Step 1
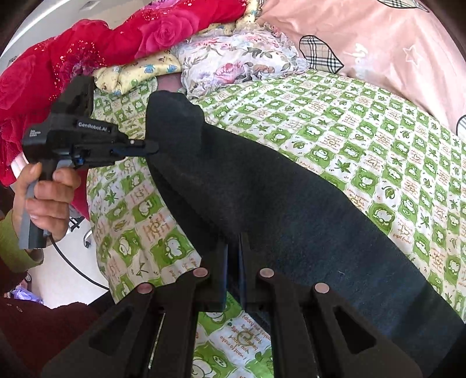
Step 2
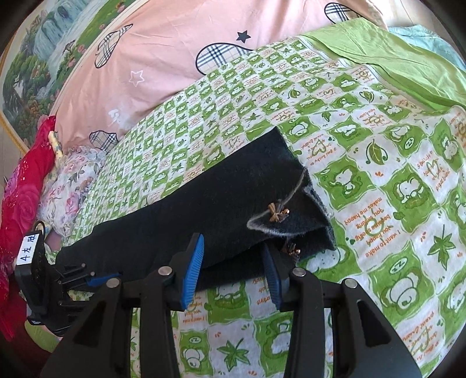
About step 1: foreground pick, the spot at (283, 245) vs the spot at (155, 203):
The spot at (283, 245)
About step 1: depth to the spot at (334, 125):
10.9 inches
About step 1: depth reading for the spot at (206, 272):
3.0 inches
